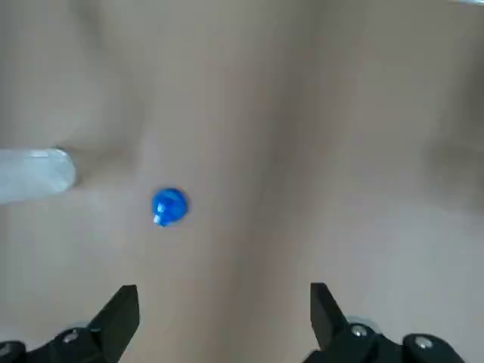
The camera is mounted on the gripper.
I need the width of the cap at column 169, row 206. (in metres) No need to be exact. 0.07 metres
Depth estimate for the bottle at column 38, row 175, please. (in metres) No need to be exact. 0.48 metres
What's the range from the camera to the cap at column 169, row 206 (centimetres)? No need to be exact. 54 centimetres
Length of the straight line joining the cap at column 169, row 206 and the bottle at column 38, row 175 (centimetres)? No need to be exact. 22 centimetres
